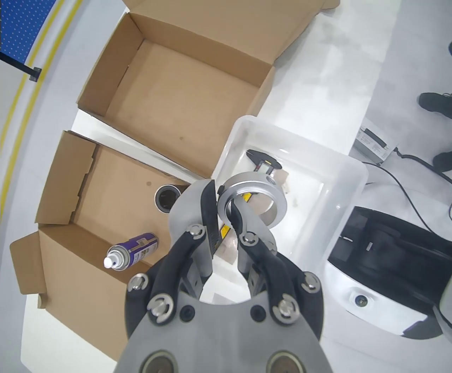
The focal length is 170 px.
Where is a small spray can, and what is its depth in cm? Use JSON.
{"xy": [123, 255], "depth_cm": 26.5}
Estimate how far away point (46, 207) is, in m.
0.333
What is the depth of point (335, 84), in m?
0.310
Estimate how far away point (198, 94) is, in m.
0.346
